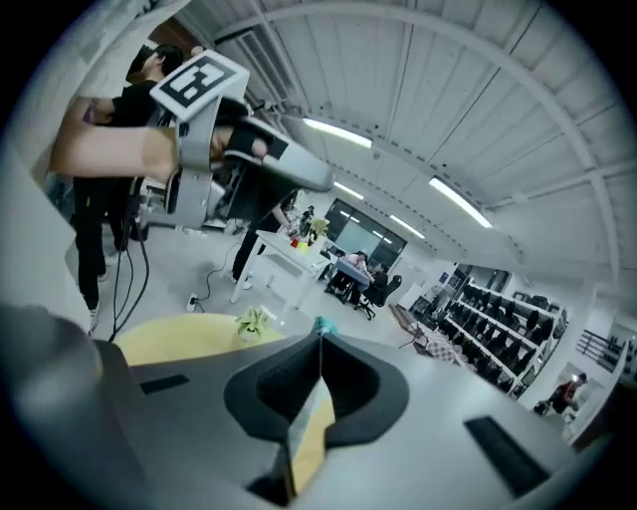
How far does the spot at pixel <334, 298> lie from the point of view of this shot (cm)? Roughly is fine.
About 319 centimeters from the camera.

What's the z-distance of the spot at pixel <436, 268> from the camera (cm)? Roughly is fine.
Maybe 483 centimeters.

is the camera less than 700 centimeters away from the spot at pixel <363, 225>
Yes

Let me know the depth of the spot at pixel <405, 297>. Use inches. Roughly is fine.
The camera is 209 inches from the spot at pixel <405, 297>.

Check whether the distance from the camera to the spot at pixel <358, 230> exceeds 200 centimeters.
Yes

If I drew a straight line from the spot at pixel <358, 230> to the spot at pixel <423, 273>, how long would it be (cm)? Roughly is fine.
~292 centimeters

